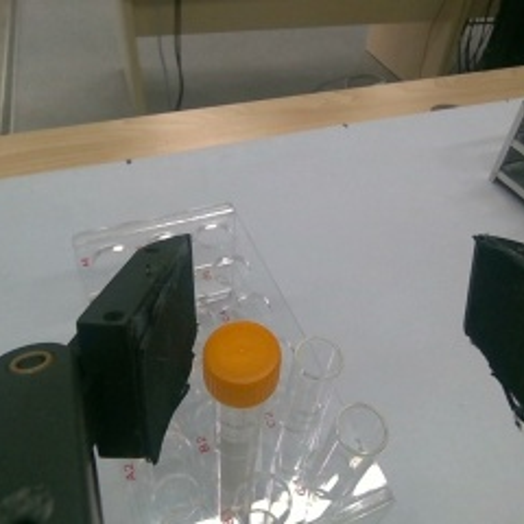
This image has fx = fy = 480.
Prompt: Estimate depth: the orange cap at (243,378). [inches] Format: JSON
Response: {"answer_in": 4.7}

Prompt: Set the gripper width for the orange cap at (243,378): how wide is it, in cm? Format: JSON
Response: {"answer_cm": 2.0}

